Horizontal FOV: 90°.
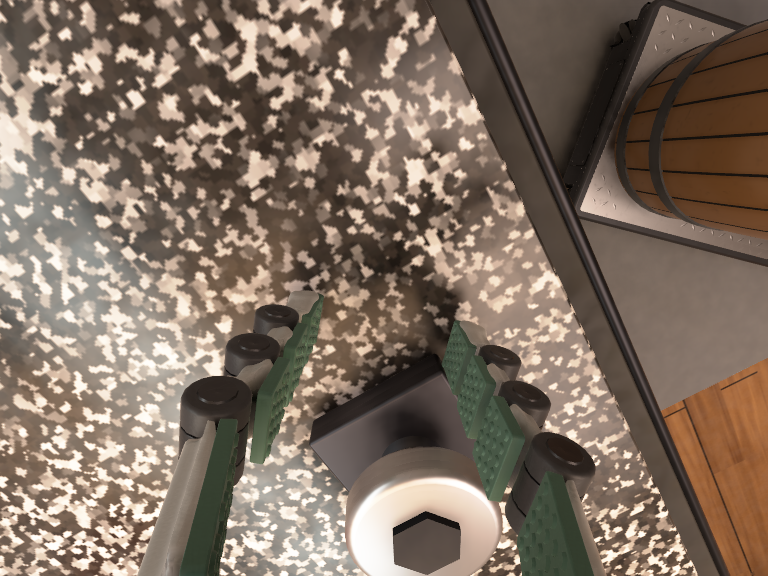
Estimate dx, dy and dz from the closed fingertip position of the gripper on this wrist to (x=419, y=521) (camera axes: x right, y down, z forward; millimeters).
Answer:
(12, 58, -13)

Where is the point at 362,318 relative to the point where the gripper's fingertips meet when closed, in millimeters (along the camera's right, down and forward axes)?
(-10, -10, 25)

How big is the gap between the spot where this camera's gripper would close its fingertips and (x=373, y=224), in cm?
5.2

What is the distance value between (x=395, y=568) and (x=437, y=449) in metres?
0.05

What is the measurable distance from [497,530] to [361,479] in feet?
0.18

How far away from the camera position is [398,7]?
135mm

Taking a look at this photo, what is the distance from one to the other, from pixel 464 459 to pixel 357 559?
0.05m

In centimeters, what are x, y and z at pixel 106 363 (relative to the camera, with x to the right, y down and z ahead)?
(-12.5, 3.4, 17.3)

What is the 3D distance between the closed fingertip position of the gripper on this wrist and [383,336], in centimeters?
2.8

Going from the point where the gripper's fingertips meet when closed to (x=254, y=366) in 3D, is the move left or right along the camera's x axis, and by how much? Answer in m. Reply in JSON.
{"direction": "left", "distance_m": 0.035}

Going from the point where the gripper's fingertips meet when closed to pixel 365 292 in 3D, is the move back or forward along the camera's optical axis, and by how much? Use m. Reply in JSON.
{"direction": "forward", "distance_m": 0.021}

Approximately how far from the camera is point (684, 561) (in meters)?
0.24

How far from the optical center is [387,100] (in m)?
0.14

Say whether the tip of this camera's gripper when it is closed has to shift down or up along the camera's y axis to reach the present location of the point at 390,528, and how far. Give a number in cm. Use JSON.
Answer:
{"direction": "down", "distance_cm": 6.3}

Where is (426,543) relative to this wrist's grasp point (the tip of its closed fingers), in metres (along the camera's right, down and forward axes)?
(0.015, 0.068, -0.010)

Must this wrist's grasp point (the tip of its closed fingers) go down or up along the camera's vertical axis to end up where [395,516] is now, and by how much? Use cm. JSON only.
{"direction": "down", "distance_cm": 5.8}

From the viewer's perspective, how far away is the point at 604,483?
212 mm

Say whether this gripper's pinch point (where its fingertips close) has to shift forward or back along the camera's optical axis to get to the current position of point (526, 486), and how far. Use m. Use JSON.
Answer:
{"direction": "back", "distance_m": 0.055}

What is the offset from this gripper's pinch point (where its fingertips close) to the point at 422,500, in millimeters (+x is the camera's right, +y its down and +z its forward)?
(13, 51, -12)

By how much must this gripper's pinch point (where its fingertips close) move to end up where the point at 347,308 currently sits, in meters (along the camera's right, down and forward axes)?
(-0.016, -0.015, 0.023)
